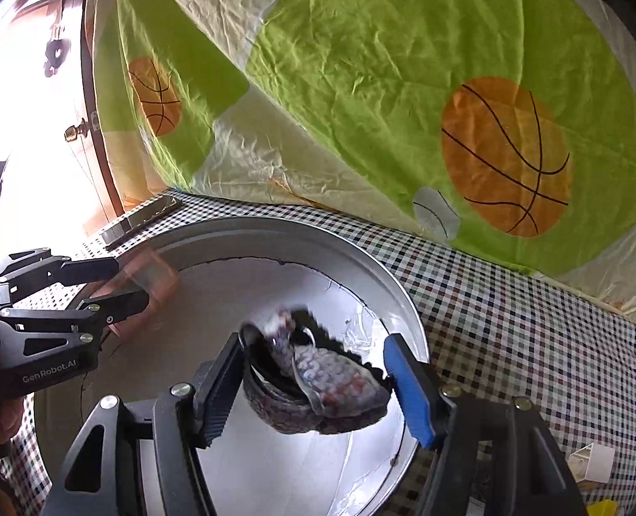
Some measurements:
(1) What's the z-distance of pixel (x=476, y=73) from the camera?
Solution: Roughly 16 centimetres from the viewpoint.
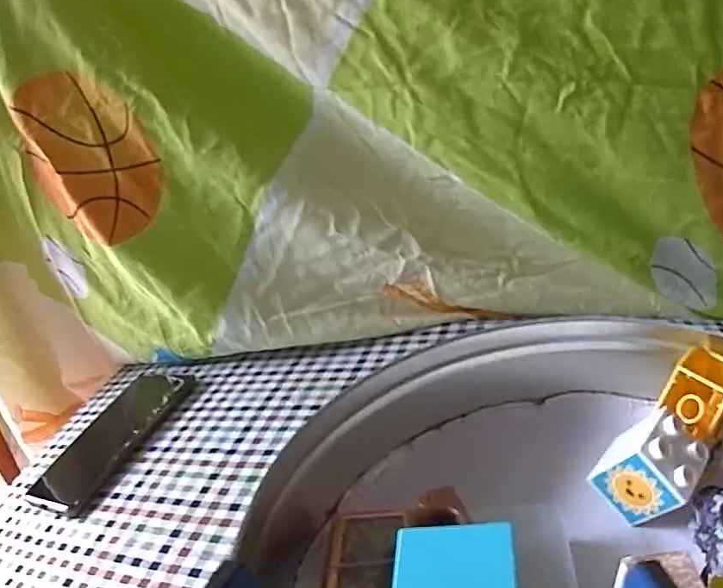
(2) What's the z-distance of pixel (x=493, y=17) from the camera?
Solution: Roughly 29 centimetres from the viewpoint.
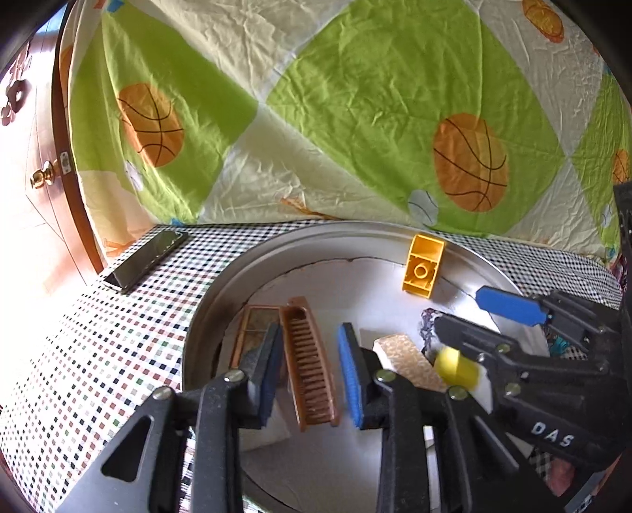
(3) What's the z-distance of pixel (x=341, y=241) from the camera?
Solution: Roughly 27 centimetres from the viewpoint.
